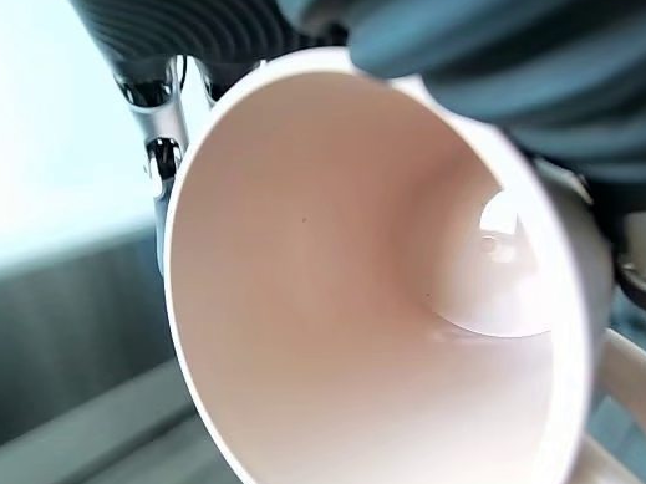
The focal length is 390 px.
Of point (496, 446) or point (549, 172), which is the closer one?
point (549, 172)

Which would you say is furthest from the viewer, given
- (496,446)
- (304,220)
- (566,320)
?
(304,220)

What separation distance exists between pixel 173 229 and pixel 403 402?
0.084 meters

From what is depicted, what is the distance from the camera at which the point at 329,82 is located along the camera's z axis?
0.091 meters

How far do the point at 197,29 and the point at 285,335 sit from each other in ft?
0.286

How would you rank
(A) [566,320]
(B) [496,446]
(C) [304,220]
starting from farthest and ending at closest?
(C) [304,220]
(B) [496,446]
(A) [566,320]

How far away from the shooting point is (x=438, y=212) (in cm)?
15.5

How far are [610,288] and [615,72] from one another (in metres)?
0.041

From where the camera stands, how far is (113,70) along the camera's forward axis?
106 mm

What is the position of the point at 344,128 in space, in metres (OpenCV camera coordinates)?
(0.006, -0.031, 0.111)

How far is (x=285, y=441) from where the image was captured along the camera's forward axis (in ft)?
0.338

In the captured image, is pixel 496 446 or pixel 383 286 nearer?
pixel 496 446

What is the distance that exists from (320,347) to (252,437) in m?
0.036

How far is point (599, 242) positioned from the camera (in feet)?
0.230

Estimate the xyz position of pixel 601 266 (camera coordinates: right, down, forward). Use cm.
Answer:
(4.5, 0.4, 6.6)

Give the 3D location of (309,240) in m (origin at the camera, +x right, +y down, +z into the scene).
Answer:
(-0.005, 0.000, 0.136)

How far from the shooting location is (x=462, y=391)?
0.385 feet

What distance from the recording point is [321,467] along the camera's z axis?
0.097m

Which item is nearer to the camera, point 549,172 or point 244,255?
point 549,172

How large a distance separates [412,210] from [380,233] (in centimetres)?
1.6

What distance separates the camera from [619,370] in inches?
3.78

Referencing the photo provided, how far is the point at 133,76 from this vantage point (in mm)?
110
